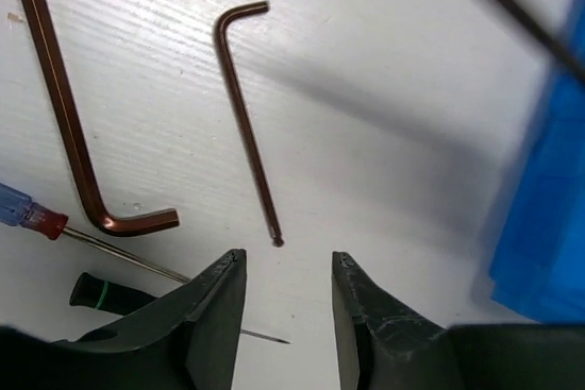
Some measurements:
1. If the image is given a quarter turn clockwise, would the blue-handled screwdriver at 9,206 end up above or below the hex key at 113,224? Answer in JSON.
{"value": "above"}
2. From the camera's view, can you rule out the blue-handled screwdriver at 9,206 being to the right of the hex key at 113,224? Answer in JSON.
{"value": "yes"}
